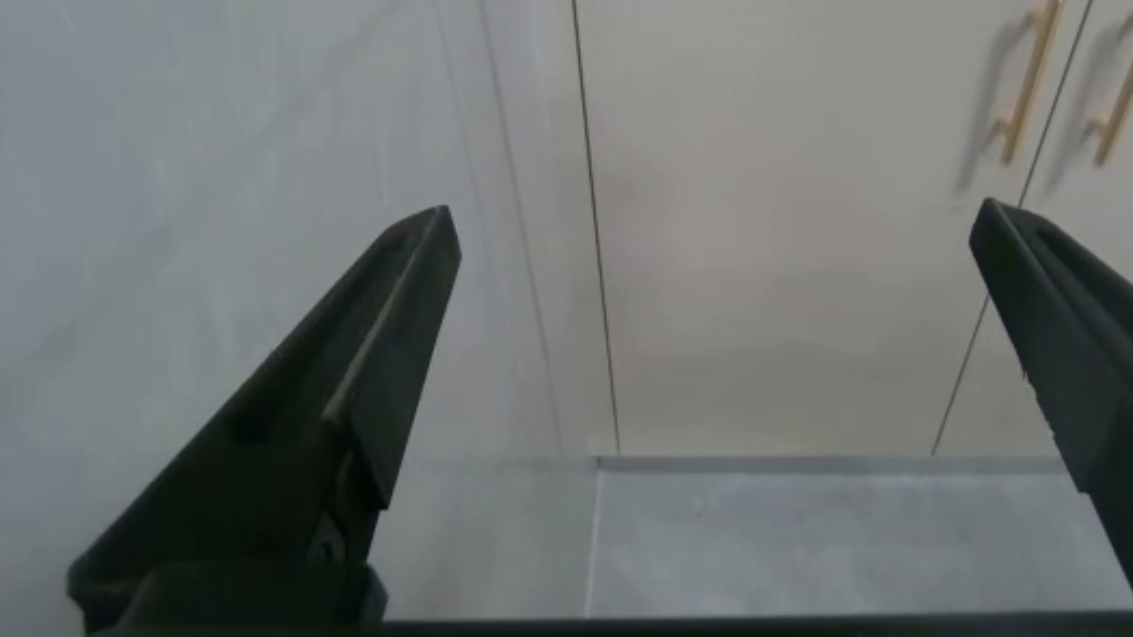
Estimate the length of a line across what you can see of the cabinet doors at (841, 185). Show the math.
True size: about 37.9 cm
Edges: (595, 188), (1018, 183)
Size in the image = sqrt((1018 - 595)^2 + (188 - 183)^2) = 423 px
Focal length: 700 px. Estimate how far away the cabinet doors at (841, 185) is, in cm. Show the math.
Distance from the camera = focal length * true size / size in the image = 700 * 37.9 / 423 = 62.7 cm
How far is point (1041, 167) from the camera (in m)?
0.62
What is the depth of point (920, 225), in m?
0.66
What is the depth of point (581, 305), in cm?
70.4
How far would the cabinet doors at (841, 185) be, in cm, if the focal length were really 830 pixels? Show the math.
Distance from the camera = focal length * true size / size in the image = 830 * 37.9 / 423 = 74.4 cm
